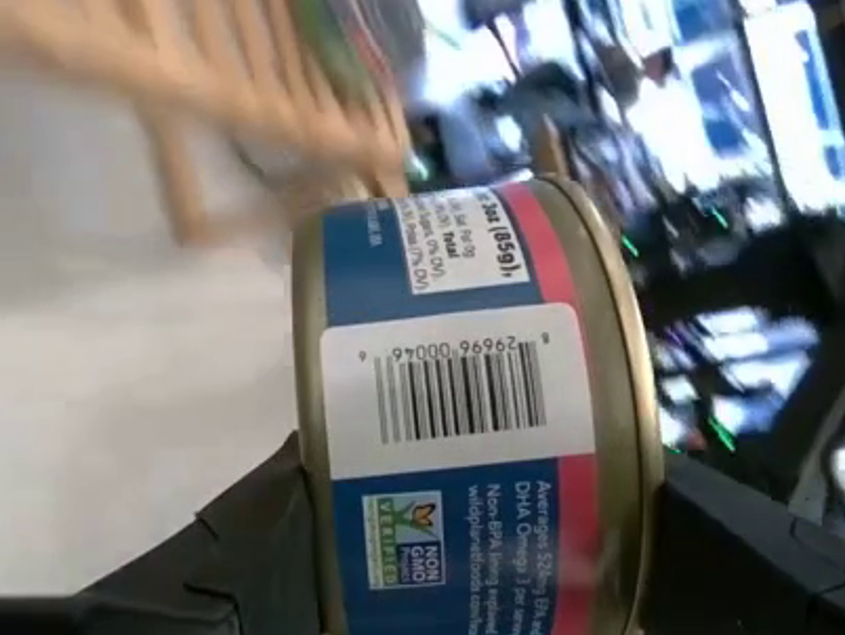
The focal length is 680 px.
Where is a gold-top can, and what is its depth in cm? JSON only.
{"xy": [469, 419], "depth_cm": 8.3}
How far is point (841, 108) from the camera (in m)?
3.37
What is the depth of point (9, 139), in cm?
35.6
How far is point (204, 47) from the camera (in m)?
0.24
